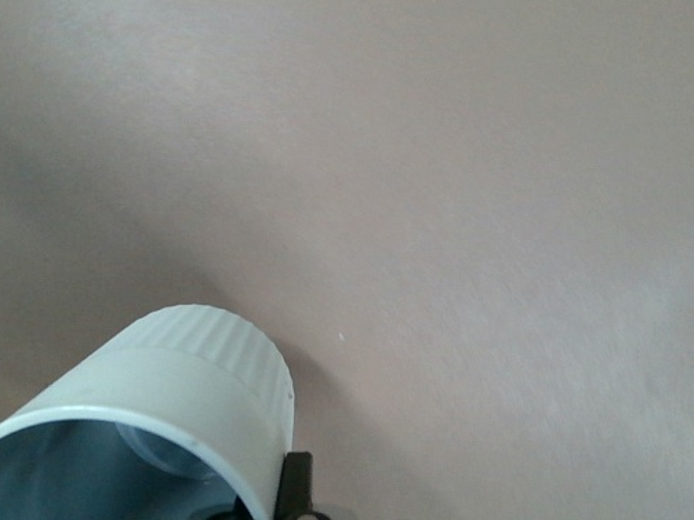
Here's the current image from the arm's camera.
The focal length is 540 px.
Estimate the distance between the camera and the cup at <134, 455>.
Estimated at 7.6 inches.
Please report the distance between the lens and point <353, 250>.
Looks like 9.4 inches.
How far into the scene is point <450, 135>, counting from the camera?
Roughly 9.4 inches.
